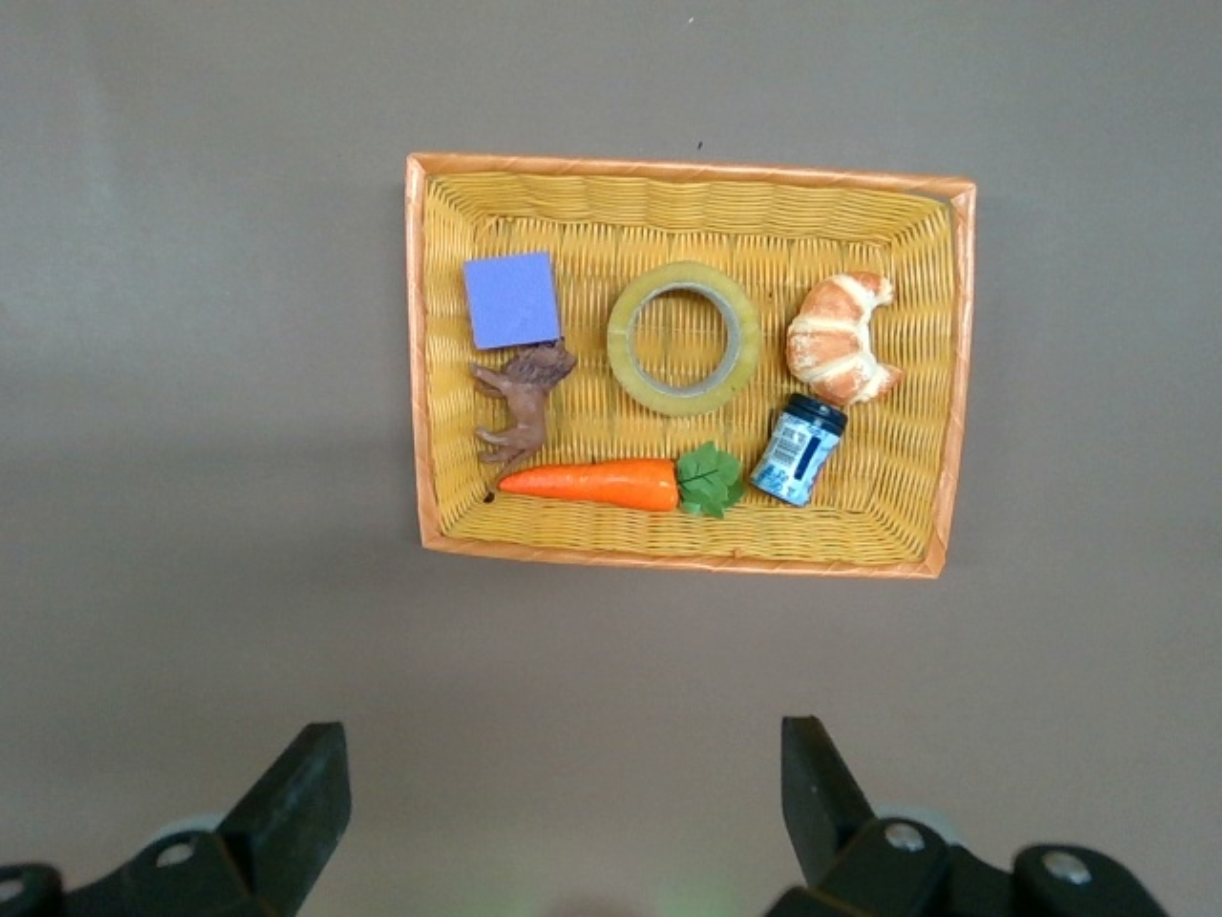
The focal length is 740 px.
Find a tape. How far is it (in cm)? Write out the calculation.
Position in the image: (625, 342)
Opposite edges: (606, 339), (760, 339)
Apparent span = 760 - 606 = 154 px
True span ~ 11.2 cm
Distance = focal length * true span / apparent span = 740 * 11.2 / 154 = 53.8 cm
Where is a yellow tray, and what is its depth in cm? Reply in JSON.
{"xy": [688, 170], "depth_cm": 49.9}
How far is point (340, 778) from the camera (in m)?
0.147
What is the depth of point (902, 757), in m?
0.638
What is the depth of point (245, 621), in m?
0.626
